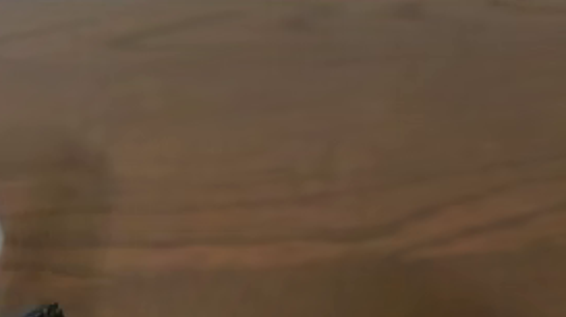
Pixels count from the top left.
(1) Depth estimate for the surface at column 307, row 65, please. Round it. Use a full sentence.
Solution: The range from the camera to the surface at column 307, row 65 is 48 centimetres.
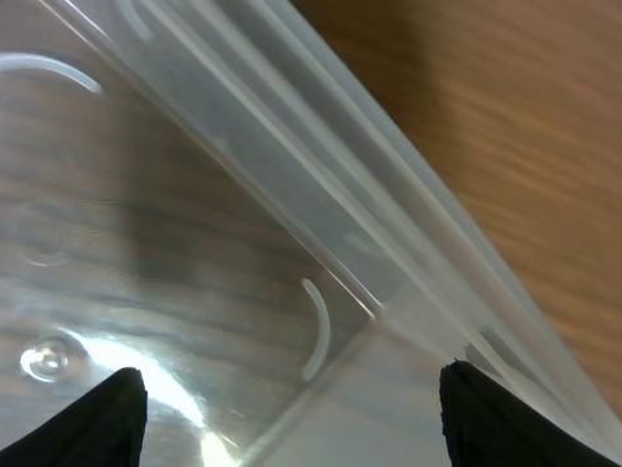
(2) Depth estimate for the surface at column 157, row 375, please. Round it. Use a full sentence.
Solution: The range from the camera to the surface at column 157, row 375 is 15 centimetres.
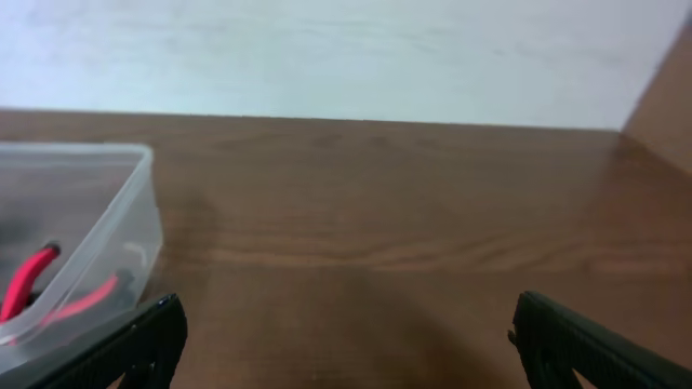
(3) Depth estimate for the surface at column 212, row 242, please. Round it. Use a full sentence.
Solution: The range from the camera to the surface at column 212, row 242 is 35 centimetres.
